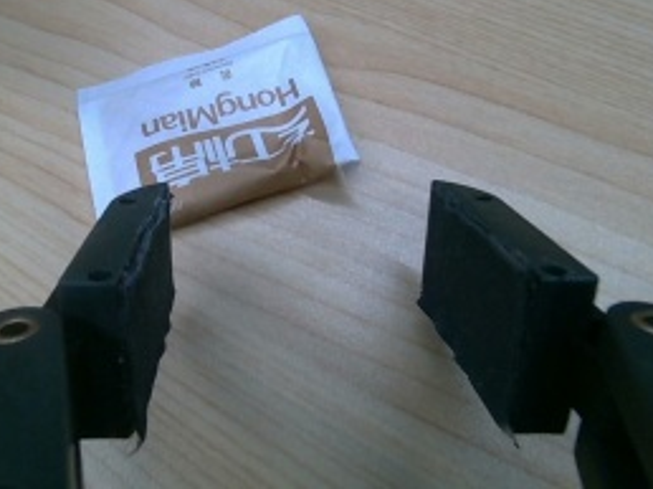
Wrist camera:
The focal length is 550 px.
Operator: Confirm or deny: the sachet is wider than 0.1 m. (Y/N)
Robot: N
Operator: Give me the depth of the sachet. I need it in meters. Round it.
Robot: 0.13 m
